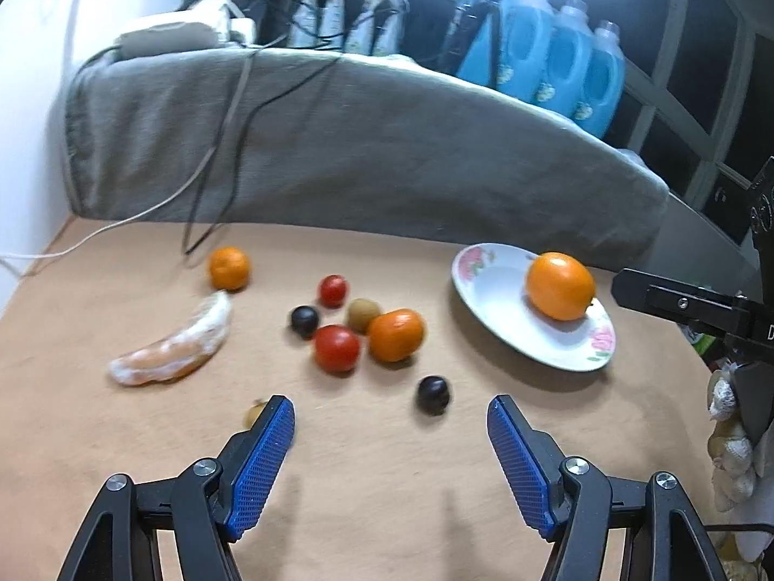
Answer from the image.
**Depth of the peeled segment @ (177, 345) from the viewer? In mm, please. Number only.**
178

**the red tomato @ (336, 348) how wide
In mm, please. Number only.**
31

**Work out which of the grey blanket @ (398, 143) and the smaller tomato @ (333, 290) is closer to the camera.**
smaller tomato

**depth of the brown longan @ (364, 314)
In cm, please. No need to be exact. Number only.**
24

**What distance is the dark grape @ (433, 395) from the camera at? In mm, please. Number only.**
204

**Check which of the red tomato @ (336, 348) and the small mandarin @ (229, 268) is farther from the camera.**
small mandarin

